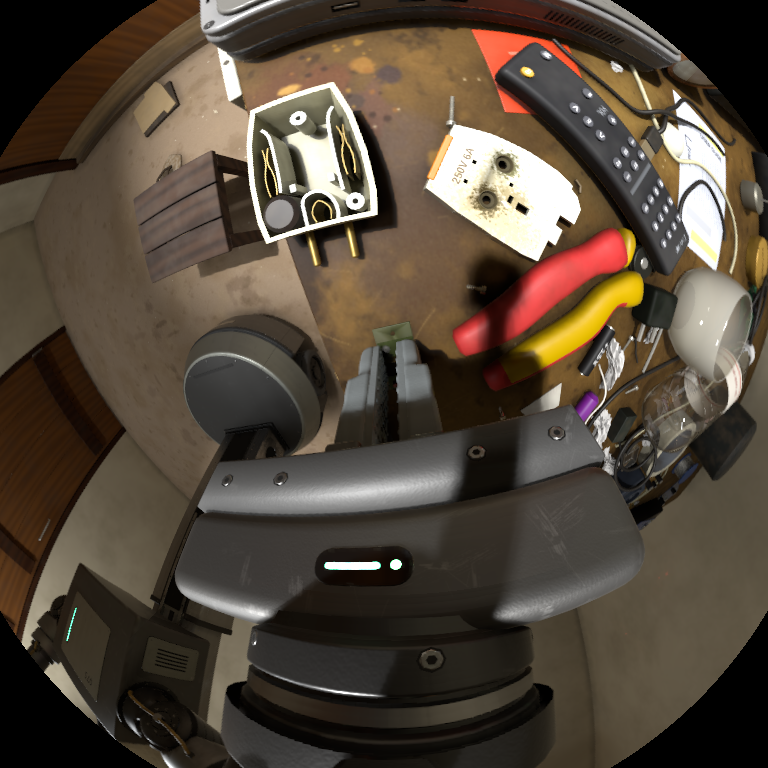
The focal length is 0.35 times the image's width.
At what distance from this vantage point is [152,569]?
112.2 centimetres

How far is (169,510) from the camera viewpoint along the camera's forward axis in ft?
4.989

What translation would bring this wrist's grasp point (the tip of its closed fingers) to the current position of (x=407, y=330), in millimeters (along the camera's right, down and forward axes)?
(8, -15, -8)

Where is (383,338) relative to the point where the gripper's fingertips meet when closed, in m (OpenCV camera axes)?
(-0.005, -0.011, -0.005)

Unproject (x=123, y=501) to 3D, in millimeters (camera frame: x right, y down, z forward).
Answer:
(-1845, 832, 1126)

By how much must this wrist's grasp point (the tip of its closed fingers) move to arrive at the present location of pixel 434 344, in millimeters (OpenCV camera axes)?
(24, -8, -2)

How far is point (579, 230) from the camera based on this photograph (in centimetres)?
10.5

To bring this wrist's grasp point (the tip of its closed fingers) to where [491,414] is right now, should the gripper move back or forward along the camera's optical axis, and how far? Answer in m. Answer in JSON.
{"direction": "forward", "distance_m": 0.027}

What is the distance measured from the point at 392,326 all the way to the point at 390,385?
0.039m

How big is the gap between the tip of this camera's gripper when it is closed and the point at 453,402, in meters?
0.054

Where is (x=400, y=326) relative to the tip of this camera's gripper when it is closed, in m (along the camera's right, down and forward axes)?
(0.004, -0.016, -0.010)

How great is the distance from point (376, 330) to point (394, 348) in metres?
0.015

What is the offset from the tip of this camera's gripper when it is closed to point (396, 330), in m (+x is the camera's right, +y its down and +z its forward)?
(0.002, -0.015, -0.008)

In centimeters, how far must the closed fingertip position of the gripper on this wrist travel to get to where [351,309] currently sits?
3.6

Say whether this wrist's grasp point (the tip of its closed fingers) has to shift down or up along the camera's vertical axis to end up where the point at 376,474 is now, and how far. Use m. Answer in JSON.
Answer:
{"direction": "down", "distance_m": 0.036}

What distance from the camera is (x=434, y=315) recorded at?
0.140m

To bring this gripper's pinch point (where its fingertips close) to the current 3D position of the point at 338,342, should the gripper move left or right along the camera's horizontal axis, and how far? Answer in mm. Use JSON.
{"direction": "left", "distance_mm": 30}

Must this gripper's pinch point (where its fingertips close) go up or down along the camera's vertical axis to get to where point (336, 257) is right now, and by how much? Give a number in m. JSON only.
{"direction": "up", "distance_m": 0.049}

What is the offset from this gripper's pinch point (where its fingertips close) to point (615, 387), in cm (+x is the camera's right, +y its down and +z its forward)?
(18.6, 1.7, 1.1)
